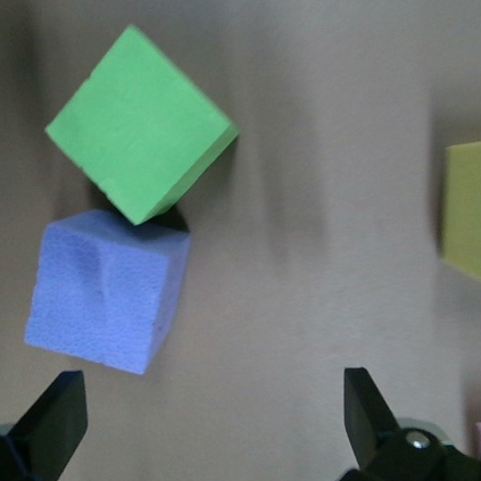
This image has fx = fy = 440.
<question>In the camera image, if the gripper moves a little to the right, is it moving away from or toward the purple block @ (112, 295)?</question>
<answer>away from</answer>
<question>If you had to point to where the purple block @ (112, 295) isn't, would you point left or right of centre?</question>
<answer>right</answer>
